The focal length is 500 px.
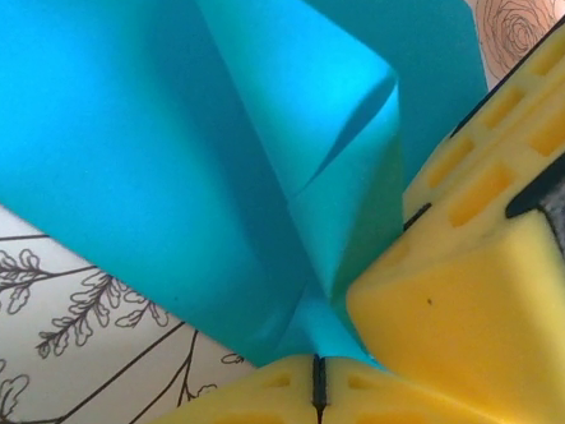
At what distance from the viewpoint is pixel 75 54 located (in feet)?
0.267

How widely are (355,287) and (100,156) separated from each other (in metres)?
0.046

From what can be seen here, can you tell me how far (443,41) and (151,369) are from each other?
10.0 cm

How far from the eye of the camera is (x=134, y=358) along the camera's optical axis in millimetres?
83

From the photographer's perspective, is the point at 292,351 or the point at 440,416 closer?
the point at 440,416

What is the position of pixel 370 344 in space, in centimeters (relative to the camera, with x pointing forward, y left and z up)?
(8.0, -1.4, -2.1)

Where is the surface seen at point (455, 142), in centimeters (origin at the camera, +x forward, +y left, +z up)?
(8.6, -3.1, 1.2)

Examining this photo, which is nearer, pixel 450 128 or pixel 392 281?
pixel 392 281

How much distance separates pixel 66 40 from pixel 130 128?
1.7 centimetres

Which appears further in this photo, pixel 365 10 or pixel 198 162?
pixel 365 10

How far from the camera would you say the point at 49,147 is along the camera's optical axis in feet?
0.259

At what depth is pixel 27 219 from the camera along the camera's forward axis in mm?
78

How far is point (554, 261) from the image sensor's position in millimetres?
48

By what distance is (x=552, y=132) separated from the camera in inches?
2.33

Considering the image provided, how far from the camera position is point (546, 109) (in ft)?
0.204

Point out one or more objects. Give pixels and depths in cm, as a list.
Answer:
- paper (152, 83): 8.7 cm

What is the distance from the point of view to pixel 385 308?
0.071 meters
